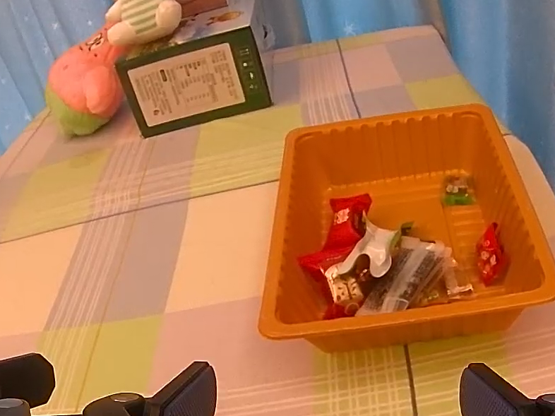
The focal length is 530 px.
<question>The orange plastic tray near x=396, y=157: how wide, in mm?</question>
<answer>Somewhere near 217 mm.</answer>
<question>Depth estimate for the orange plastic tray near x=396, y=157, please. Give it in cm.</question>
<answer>The orange plastic tray near x=396, y=157 sits about 56.2 cm away.</answer>
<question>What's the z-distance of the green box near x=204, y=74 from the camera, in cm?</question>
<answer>70.1 cm, roughly.</answer>
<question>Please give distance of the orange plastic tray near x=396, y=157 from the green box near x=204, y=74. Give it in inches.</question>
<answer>Roughly 12.6 in.</answer>
